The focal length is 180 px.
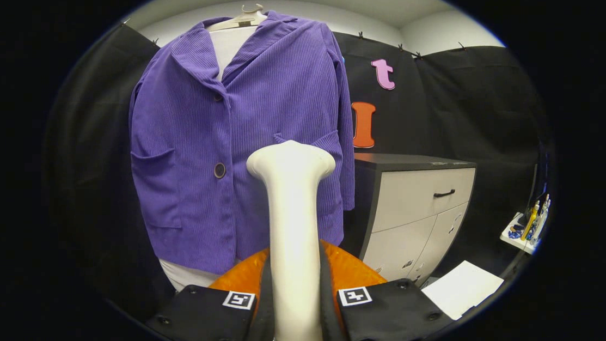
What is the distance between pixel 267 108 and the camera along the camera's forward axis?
0.845ft

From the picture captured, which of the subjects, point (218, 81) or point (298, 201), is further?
point (218, 81)

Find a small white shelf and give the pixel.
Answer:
(518, 242)

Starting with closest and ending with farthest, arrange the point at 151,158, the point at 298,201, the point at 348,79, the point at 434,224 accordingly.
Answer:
the point at 298,201 < the point at 151,158 < the point at 434,224 < the point at 348,79

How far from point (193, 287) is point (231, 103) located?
0.883 feet

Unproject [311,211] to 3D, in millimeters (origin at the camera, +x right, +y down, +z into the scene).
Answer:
(7, 35, 130)

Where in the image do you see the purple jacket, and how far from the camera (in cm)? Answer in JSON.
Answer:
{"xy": [228, 145], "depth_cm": 23.7}

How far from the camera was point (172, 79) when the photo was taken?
0.699 ft

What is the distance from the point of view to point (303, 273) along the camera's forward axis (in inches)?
3.43

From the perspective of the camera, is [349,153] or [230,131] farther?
[349,153]

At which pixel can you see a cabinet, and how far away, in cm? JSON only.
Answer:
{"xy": [418, 200], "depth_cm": 36.7}

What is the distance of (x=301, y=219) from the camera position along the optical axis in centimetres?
12.0

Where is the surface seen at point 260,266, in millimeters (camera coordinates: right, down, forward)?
(-27, 70, 96)

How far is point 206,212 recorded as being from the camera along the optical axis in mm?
238

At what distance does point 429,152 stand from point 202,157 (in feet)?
4.57

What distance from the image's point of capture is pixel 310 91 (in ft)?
0.91

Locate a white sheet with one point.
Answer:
(462, 287)

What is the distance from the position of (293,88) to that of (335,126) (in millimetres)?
102

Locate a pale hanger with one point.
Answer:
(242, 19)

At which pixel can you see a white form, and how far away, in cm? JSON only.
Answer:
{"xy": [228, 47], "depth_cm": 24.2}

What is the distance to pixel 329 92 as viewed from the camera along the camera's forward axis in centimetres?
28.5

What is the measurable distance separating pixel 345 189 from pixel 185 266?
365 millimetres

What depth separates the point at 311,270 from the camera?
0.295 ft
